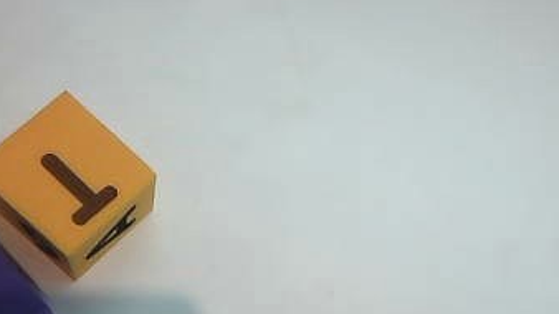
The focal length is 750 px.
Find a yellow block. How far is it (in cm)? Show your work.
Position in the image: (63, 177)
Edges: (14, 133), (122, 236)
Apparent size = √((122 − 14)² + (236 − 133)²) = 149 px
Real size ≈ 6.1 cm
Distance from the camera = focal length × real size / apparent size = 750 × 6.1 / 149 = 30.7 cm
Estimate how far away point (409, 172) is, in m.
0.404
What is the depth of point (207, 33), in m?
0.389
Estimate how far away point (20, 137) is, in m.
0.303
